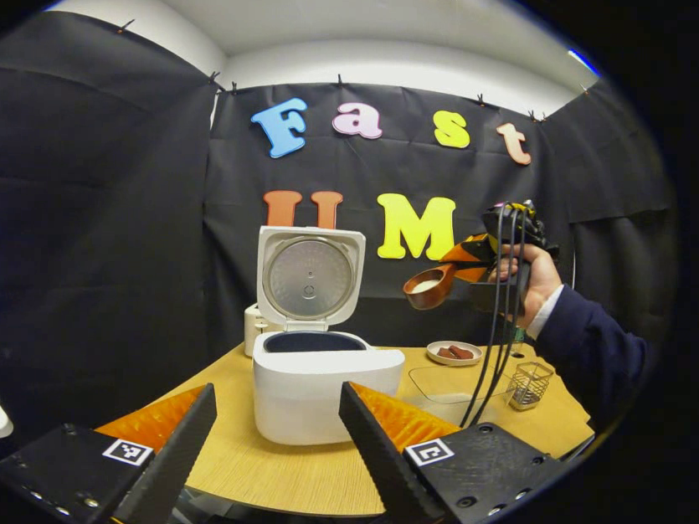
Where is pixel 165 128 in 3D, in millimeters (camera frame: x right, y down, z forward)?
(-653, -603, 712)

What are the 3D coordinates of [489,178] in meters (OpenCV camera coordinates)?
(0.680, -0.435, 1.076)

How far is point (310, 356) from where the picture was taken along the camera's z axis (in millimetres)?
340

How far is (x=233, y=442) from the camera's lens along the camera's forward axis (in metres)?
0.293

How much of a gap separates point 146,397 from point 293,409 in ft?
2.622

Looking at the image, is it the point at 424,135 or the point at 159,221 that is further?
the point at 424,135

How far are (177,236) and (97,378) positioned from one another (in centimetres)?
65.9

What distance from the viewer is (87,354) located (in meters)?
0.449

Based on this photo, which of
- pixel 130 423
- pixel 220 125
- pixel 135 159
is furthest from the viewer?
pixel 220 125

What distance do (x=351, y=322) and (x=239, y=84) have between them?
4.702 feet

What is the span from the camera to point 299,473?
24.8 centimetres

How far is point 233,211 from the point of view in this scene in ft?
3.275

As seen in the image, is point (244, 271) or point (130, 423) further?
point (244, 271)

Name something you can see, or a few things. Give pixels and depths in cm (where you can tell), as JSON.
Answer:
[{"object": "clear tray", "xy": [447, 382]}, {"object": "wire chopstick holder", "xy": [530, 384]}, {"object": "white rice cooker", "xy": [305, 385], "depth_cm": 29.1}, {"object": "wooden spoon", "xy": [429, 286]}]

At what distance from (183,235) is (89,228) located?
1.276 ft

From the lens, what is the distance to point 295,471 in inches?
9.87

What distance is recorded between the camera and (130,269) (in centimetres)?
63.6

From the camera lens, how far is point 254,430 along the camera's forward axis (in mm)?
339
